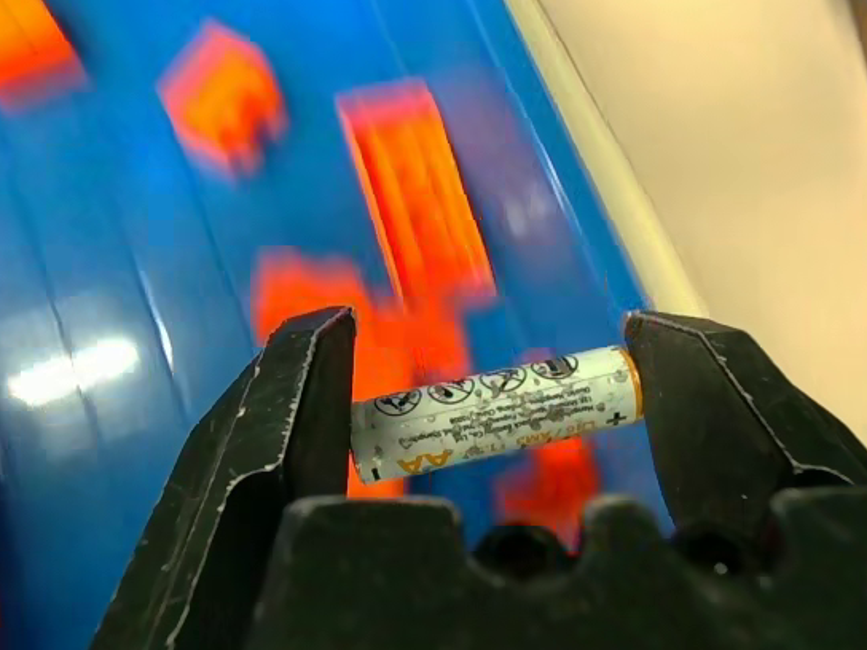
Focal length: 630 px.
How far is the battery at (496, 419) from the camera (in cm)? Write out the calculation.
Actual span ≈ 1.3 cm
Endpoints: (485, 373), (504, 453)
Span in pixels = √((504 − 485)² + (453 − 373)²) = 82 px
Distance = focal length × actual span ÷ span in pixels = 630 × 1.3 ÷ 82 = 10.0 cm
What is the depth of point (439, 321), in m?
0.185
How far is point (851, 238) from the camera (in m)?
0.239
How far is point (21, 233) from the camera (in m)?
0.181
